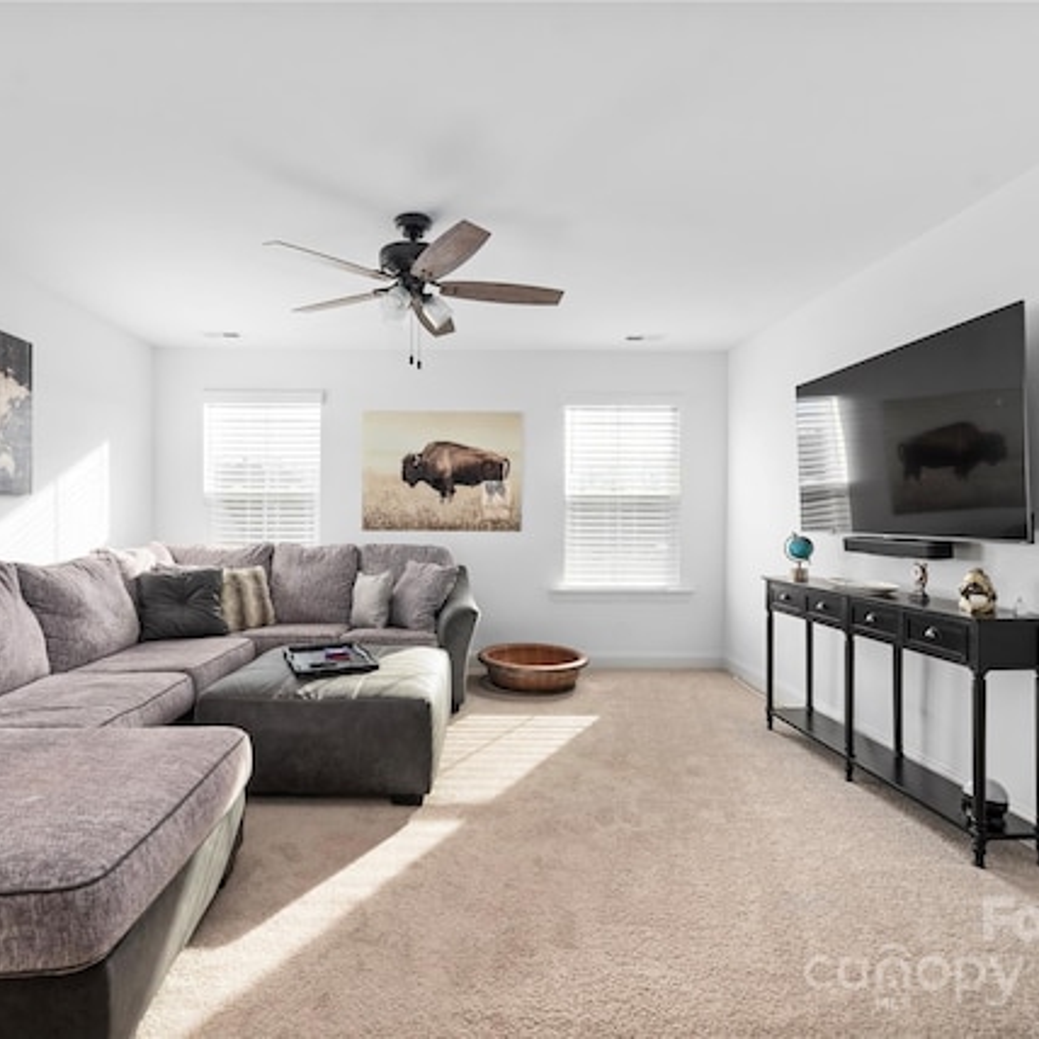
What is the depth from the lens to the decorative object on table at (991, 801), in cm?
242.2
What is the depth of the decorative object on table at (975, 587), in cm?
241.2
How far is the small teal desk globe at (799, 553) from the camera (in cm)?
371.3
